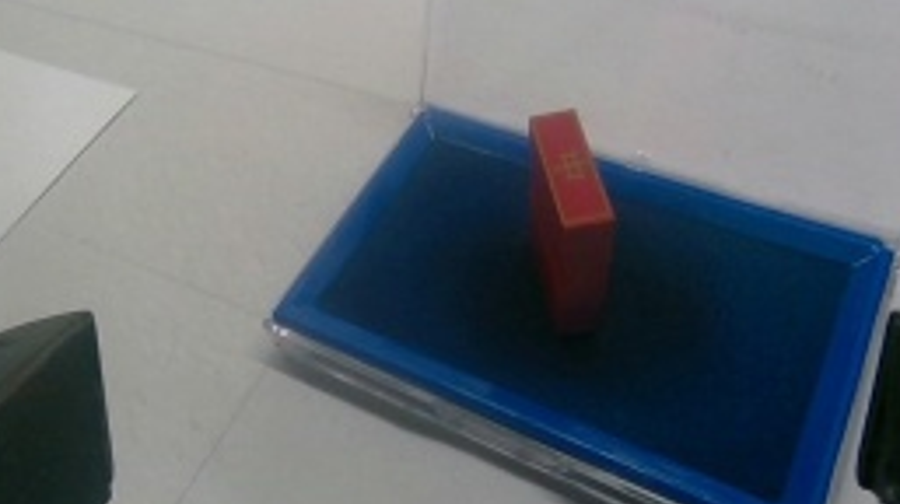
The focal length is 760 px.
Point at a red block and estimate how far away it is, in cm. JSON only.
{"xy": [569, 197], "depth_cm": 15.1}
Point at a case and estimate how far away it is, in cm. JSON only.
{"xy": [765, 19], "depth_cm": 20.8}
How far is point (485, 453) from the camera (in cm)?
18.8
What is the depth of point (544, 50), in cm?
23.9
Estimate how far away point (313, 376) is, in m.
0.206
